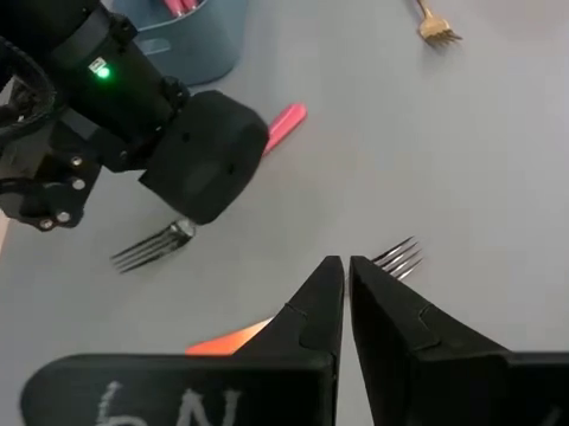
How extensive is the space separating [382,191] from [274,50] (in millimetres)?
191

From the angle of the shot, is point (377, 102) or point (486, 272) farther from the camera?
point (377, 102)

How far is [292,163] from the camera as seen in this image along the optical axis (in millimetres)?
308

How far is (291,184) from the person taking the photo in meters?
0.301

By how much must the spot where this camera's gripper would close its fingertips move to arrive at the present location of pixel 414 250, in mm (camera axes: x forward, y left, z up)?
(140, -66, -7)

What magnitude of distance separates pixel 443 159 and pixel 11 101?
252mm

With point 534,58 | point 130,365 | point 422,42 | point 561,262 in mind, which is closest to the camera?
point 130,365

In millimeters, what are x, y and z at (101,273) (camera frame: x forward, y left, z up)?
(322, 147, -49)

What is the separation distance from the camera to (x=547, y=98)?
26.2 cm

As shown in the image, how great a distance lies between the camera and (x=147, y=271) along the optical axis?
12.14 inches

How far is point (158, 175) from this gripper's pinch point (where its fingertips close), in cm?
12.8

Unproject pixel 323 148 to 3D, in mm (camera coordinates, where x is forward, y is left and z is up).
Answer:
(305, -31, 52)

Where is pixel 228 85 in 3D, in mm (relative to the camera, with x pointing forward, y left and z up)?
(370, 53, 121)

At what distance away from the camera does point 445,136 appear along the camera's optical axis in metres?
0.275

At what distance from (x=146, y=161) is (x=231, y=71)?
0.625ft

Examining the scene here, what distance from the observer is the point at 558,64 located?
0.270 meters

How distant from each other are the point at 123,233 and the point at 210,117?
0.181 meters

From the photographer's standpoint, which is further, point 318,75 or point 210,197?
point 318,75

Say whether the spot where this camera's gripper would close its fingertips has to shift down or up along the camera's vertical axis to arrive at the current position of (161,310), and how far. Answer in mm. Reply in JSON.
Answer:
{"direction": "down", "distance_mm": 54}

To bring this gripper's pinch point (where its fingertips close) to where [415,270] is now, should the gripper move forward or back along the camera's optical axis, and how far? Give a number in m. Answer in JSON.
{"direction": "forward", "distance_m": 0.134}

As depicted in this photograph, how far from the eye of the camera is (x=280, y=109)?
337 millimetres

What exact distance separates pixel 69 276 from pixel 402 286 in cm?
32.4

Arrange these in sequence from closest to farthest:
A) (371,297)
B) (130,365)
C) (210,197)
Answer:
(130,365), (371,297), (210,197)

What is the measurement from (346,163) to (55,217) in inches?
7.50

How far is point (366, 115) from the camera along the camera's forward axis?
30.6 centimetres

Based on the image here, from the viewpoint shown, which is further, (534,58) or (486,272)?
(534,58)

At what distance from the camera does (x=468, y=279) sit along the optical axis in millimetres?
229
